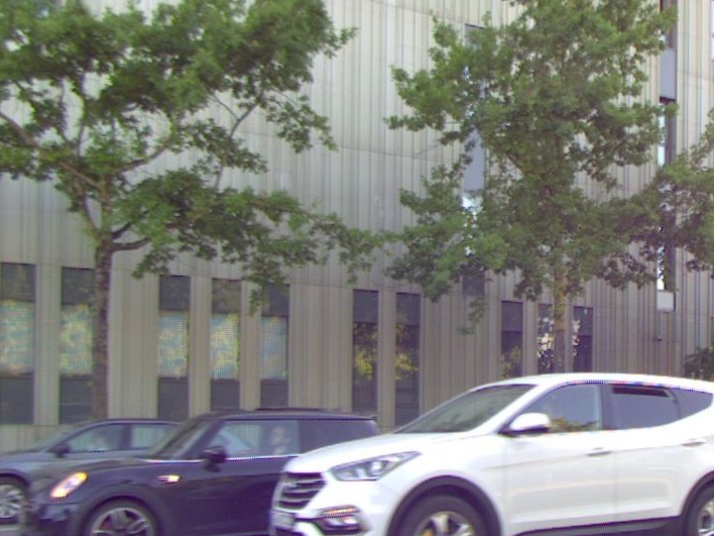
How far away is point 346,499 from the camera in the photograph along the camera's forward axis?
707 cm

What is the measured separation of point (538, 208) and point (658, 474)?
1536cm

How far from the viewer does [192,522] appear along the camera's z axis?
940 cm

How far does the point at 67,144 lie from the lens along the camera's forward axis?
20.0m

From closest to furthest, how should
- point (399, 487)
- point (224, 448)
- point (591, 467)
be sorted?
point (399, 487), point (591, 467), point (224, 448)

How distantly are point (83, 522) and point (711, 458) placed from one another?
18.3 feet

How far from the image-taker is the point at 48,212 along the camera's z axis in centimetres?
2559

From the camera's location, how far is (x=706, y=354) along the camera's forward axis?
28.1 m

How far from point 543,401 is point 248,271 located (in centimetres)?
1454

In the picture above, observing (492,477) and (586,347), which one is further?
(586,347)

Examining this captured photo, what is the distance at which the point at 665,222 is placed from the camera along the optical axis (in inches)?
932

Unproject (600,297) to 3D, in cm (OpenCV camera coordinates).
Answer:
(783, 84, 3132)

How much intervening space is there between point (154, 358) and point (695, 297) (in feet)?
58.3

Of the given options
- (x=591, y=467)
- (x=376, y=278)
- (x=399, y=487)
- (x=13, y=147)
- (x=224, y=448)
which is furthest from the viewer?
(x=376, y=278)

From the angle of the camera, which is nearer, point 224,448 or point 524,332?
point 224,448

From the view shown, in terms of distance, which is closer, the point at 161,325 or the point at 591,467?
the point at 591,467

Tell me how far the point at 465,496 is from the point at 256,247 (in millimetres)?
15070

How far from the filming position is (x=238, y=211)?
2330cm

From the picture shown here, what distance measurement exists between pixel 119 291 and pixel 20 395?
10.8 feet

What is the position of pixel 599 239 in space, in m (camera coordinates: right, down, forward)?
(5.60, -0.67, 22.58)

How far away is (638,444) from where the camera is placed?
7.94 metres

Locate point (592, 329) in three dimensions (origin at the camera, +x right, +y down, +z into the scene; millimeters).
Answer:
(7525, 1820, 31104)

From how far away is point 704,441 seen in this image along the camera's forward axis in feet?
26.9
